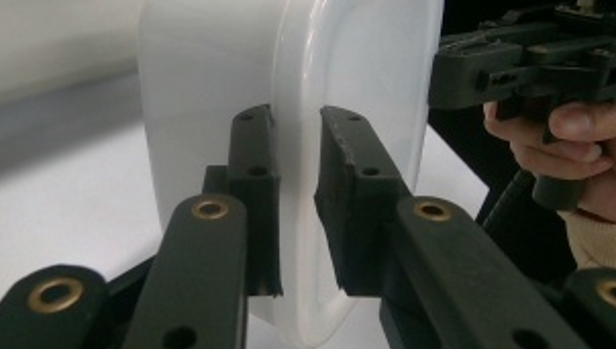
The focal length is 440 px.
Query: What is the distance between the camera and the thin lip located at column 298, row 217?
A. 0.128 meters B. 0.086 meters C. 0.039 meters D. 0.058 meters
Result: A. 0.128 meters
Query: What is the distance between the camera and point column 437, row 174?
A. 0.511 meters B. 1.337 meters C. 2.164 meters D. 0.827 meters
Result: A. 0.511 meters
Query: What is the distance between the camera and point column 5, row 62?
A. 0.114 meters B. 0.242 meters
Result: B. 0.242 meters
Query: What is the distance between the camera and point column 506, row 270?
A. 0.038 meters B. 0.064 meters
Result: B. 0.064 meters
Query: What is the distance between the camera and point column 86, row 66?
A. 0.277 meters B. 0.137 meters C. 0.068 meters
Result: A. 0.277 meters
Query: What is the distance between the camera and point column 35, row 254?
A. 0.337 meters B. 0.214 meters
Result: B. 0.214 meters
